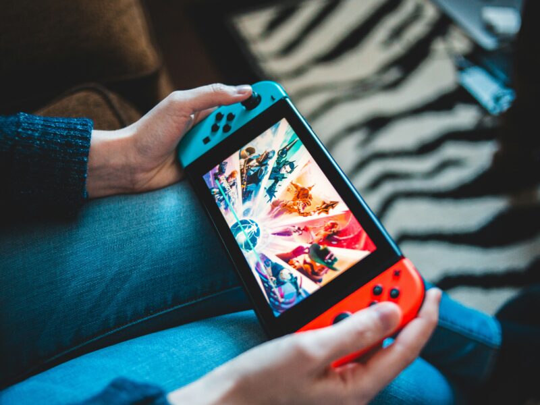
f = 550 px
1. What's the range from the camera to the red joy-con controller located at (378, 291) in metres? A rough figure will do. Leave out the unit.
0.38
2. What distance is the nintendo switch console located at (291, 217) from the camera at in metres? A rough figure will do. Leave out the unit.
0.42
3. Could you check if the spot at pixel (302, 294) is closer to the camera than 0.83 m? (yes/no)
Yes.
